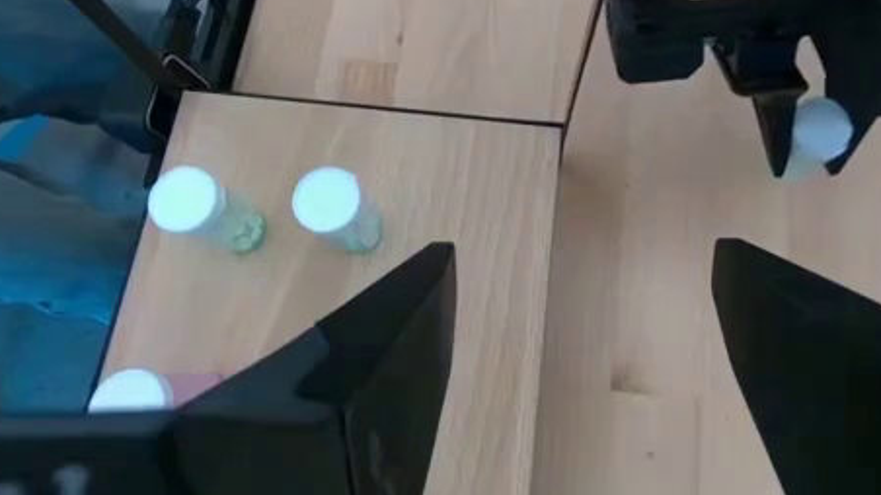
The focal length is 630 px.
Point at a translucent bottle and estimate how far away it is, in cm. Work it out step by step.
Position in the image: (195, 209)
Edges: (200, 237), (216, 183)
Size in the image = sqrt((216 - 200)**2 + (237 - 183)**2) = 56 px
Physical size ~ 2.3 cm
Depth = focal length * physical size / size in the image = 630 * 2.3 / 56 = 25.9 cm
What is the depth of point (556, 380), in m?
0.333
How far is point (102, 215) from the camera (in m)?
0.789
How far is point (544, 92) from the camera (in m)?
0.382
